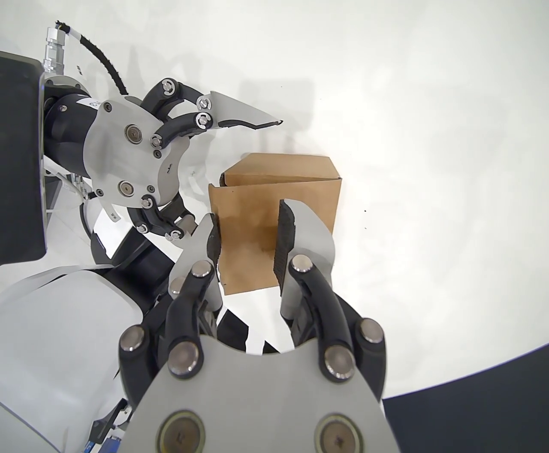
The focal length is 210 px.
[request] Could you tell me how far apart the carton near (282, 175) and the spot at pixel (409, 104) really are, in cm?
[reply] 13.9
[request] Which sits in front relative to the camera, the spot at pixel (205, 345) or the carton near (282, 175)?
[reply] spot at pixel (205, 345)
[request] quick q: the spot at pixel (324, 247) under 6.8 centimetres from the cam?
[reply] no
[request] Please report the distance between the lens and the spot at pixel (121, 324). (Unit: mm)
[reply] 311
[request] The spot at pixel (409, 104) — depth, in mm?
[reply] 168
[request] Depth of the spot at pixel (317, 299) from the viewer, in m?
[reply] 0.073
